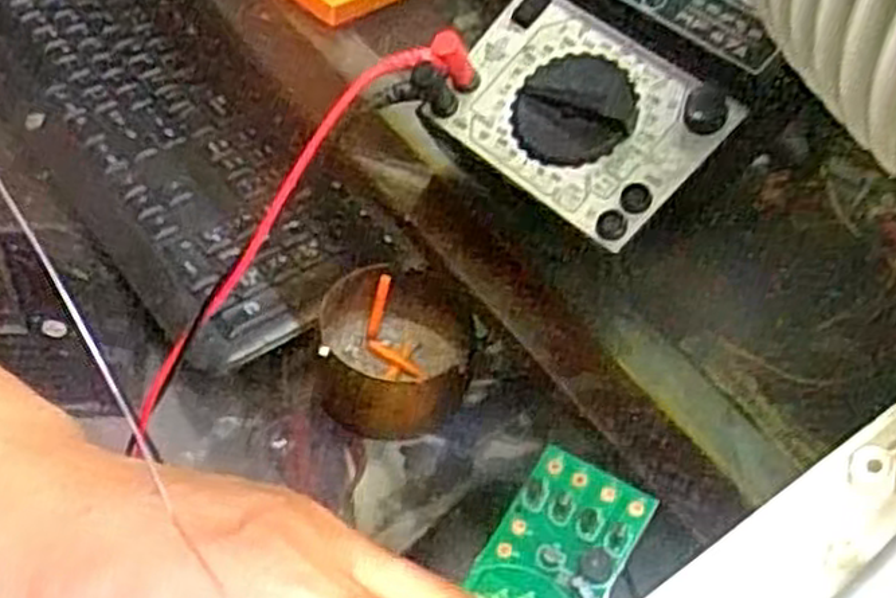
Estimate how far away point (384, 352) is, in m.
0.462
